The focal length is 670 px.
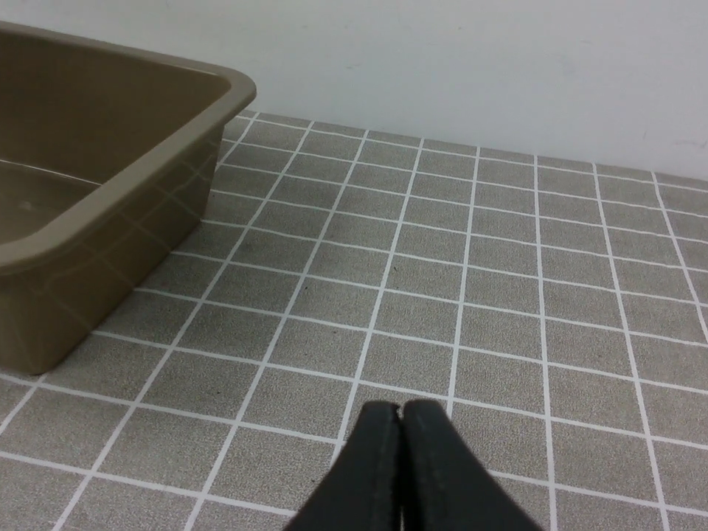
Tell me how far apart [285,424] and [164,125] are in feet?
0.692

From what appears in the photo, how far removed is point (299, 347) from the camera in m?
0.349

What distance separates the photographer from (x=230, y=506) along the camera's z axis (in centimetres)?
26.8

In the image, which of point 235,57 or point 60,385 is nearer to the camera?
point 60,385

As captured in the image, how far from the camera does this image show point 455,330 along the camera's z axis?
36.6 centimetres

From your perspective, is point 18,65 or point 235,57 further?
point 235,57

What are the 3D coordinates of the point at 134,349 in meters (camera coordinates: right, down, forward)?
(-0.110, 0.042, 0.340)

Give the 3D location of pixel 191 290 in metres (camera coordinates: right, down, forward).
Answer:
(-0.092, 0.014, 0.384)

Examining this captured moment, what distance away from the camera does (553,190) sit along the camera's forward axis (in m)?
0.516

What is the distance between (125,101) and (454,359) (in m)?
0.251

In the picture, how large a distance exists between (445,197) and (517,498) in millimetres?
263

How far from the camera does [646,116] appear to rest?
1.748ft

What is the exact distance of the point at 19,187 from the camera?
45.6cm

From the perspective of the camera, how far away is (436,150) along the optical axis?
56.1 cm

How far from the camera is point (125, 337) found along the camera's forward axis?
13.69 inches

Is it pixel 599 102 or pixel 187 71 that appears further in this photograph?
pixel 599 102

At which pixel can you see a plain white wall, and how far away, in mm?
[521,74], 528 mm

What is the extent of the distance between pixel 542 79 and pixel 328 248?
236 millimetres
